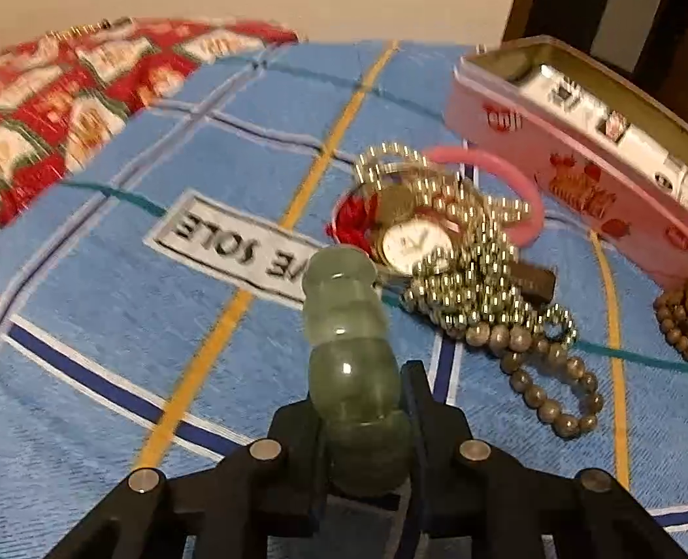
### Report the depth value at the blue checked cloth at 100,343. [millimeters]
about 117 millimeters

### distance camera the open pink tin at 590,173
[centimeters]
about 17.9 centimeters

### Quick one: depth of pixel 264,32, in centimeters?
about 39.1 centimeters

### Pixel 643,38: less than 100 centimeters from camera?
no

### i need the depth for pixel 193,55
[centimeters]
about 31.2 centimeters

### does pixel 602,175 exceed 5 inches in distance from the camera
yes

